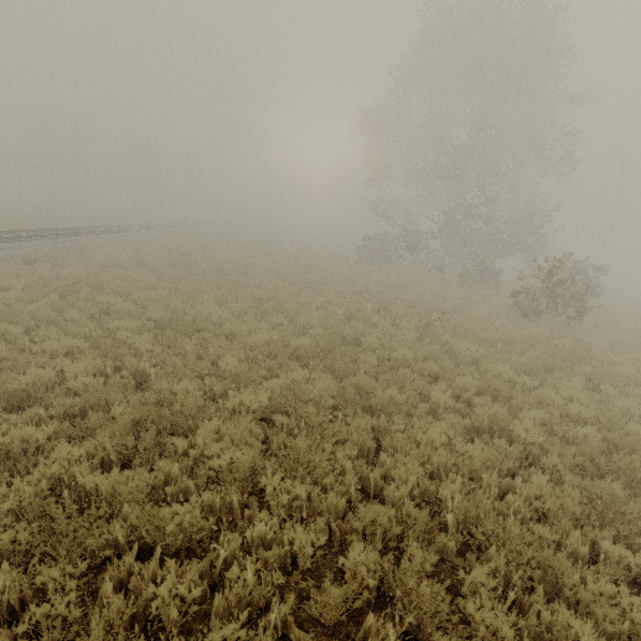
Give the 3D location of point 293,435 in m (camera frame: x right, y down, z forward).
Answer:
(-0.42, 1.85, 6.33)

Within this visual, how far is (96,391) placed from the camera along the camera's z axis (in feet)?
22.0

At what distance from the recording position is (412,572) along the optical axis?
3.70 m

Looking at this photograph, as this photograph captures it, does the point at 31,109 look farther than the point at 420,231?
Yes

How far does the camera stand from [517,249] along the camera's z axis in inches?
1084

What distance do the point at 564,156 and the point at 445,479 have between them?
106ft

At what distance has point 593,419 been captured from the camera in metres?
8.01

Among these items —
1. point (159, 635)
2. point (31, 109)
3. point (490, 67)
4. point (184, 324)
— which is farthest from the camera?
point (31, 109)

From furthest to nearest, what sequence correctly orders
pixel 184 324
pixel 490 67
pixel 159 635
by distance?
pixel 490 67 → pixel 184 324 → pixel 159 635

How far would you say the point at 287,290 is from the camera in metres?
16.1

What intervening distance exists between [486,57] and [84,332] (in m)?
26.5

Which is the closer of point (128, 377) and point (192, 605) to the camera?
point (192, 605)

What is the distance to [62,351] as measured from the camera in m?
7.99

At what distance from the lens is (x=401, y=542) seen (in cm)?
451

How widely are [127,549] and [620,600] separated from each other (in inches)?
192

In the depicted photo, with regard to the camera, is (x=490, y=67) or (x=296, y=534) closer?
(x=296, y=534)

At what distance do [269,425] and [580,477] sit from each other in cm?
495

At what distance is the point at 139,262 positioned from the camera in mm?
19030

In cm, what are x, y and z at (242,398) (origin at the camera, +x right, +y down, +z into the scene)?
(-138, 140, 713)

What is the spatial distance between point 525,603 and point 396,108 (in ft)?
106

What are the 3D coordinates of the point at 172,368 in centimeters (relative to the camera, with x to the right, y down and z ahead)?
(-275, 92, 758)
